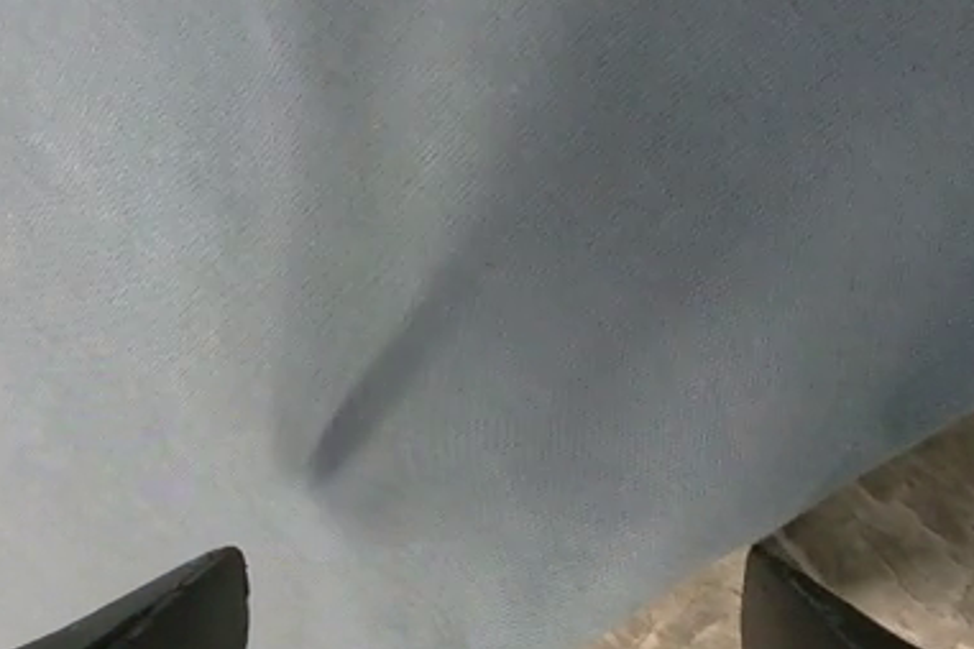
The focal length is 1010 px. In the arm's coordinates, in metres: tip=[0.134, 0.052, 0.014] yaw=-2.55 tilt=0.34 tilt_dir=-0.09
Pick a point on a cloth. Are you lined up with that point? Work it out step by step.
Cloth: at (458, 231)
Spot straight below the gripper: (509, 537)
Offset right in the picture ~ -0.006 m
Offset up in the picture ~ 0.051 m
Picture right, in the arm's axes = (cos(yaw), sin(yaw)) = (cos(-2.55), sin(-2.55)) = (-0.830, -0.558)
Picture up, in the arm's axes = (-sin(yaw), cos(yaw)) = (0.558, -0.830)
Move = offset right * picture right + offset up * picture up = -0.006 * (-0.830, -0.558) + 0.051 * (0.558, -0.830) = (0.033, -0.039) m
Target = tip + move = (0.134, 0.052) + (0.033, -0.039) = (0.167, 0.013) m
Length of the move = sqrt(0.033**2 + (-0.039)**2) = 0.051 m
Lined up (within 0.02 m)? 0.051 >= 0.02, so no
